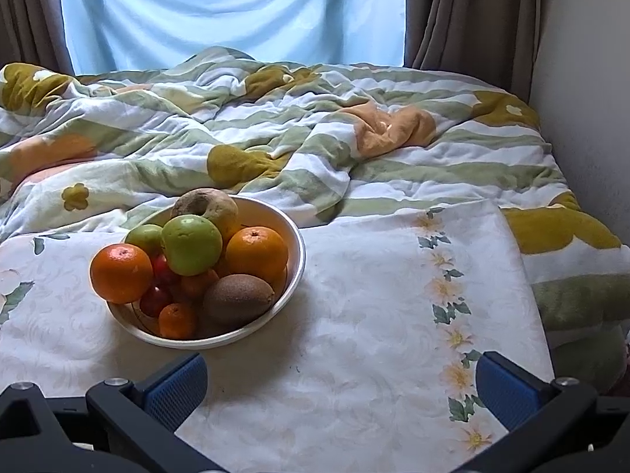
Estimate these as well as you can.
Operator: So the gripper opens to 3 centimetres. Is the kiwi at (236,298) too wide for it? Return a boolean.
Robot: True
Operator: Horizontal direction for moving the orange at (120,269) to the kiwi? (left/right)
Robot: Right
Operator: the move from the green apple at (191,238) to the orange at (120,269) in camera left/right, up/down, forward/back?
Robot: 6.2 centimetres to the left; 2.7 centimetres down; 1.5 centimetres back
